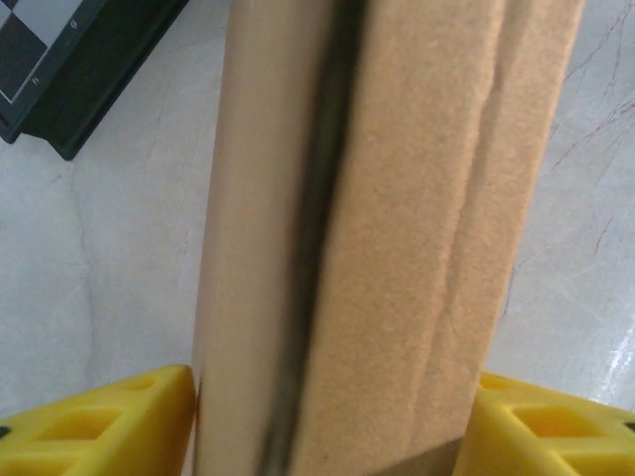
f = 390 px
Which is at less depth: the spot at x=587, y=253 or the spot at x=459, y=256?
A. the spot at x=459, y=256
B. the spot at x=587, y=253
A

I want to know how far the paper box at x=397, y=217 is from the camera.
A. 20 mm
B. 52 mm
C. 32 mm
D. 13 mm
B

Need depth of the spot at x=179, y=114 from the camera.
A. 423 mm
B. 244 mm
B

